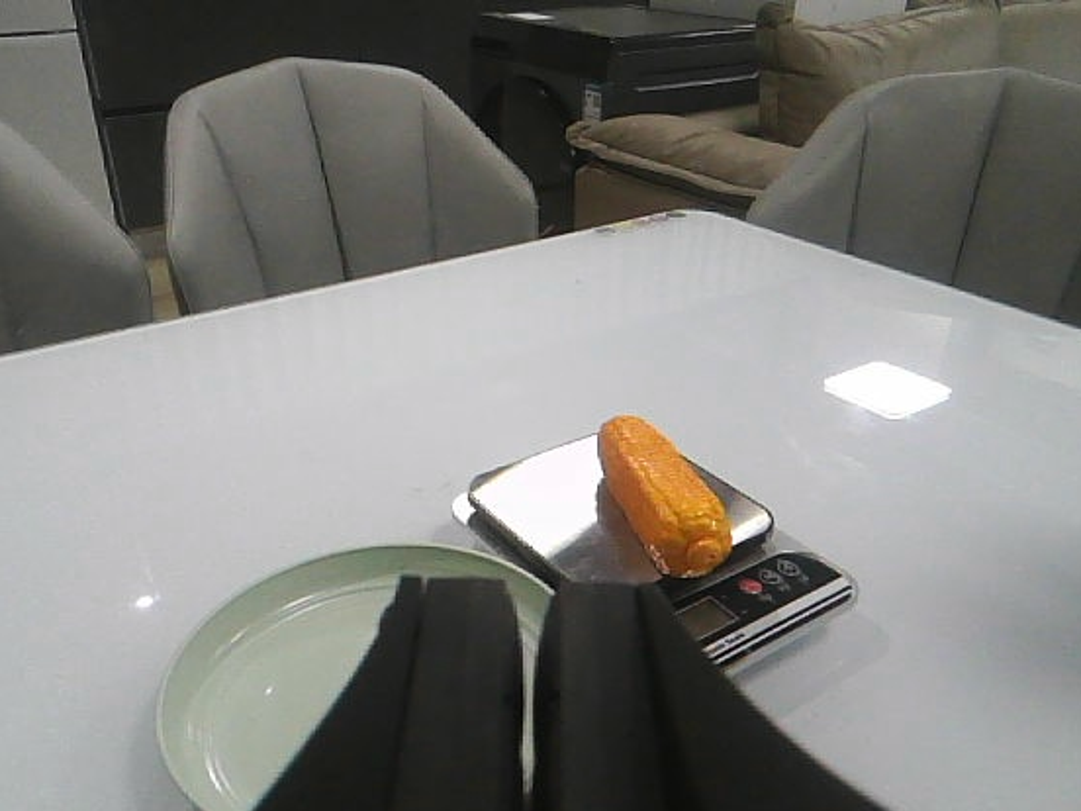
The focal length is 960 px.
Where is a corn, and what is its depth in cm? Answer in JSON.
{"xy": [678, 520], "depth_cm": 47.7}
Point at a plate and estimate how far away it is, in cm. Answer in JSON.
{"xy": [265, 667], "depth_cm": 47.4}
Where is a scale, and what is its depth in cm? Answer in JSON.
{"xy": [543, 508], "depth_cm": 54.9}
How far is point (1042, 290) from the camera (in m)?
1.145
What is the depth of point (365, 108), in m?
1.256
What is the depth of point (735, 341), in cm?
85.1
